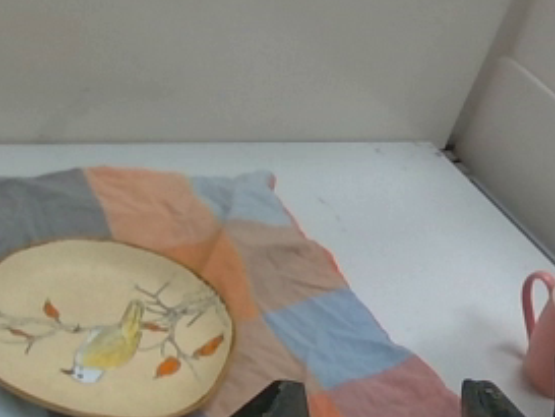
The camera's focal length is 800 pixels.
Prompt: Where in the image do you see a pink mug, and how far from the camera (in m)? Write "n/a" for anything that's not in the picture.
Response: (543, 334), 0.723 m

